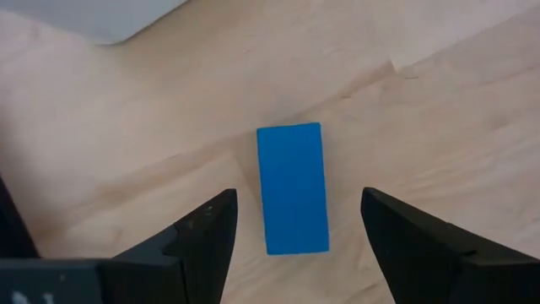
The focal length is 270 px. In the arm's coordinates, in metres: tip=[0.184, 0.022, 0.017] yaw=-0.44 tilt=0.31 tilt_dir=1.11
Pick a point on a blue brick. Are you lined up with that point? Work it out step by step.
Blue brick: pixel (291, 187)
Spot straight below the gripper: (295, 196)
Error right in the picture: about -0.002 m
Error up in the picture: about 0.005 m
Picture right, in the arm's axes = (cos(yaw), sin(yaw)) = (cos(-0.44), sin(-0.44)) = (0.905, -0.426)
Picture up, in the arm's axes = (-sin(yaw), cos(yaw)) = (0.426, 0.905)
Move = error right * picture right + error up * picture up = -0.002 * (0.905, -0.426) + 0.005 * (0.426, 0.905) = (0.000, 0.005) m
Goal = tip + move = (0.184, 0.022) + (0.000, 0.005) = (0.184, 0.027) m
Length of the move = sqrt(0.000^2 + 0.005^2) = 0.005 m
Lined up (within 0.02 m)? 0.005 < 0.02, so yes
